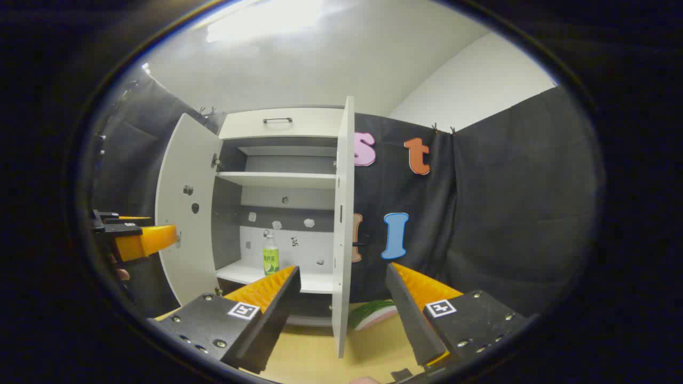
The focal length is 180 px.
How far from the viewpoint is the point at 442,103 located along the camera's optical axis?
1203 mm

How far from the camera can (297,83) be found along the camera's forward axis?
64.32 inches

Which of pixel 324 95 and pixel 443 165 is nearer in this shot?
pixel 443 165

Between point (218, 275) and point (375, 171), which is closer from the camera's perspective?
point (218, 275)

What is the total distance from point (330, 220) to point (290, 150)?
0.42 m

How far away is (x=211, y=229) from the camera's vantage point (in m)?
0.48

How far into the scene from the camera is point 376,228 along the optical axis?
0.93 metres

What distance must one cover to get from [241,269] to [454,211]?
4.326 feet

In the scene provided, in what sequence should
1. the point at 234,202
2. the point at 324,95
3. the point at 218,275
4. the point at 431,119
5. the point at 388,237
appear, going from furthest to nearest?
1. the point at 324,95
2. the point at 431,119
3. the point at 388,237
4. the point at 234,202
5. the point at 218,275

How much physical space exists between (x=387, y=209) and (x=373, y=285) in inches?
21.44

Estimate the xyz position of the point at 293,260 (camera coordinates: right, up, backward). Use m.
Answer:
(-0.251, -0.377, -0.796)

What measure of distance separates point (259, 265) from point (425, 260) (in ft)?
3.26

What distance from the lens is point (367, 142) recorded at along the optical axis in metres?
0.96

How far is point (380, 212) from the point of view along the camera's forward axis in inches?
37.01

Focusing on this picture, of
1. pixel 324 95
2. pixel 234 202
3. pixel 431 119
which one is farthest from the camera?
pixel 324 95

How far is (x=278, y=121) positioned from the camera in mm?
558

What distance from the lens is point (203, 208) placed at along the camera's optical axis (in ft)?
1.42

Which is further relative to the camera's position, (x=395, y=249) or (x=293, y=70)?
(x=293, y=70)

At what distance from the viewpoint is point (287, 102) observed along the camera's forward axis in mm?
2004

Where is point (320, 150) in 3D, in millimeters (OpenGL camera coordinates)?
(-94, 226, -717)

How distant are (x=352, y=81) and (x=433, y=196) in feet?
5.87

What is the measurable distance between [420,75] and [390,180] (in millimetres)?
1724

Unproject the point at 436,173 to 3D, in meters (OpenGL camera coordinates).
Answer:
(0.628, 0.172, -1.010)
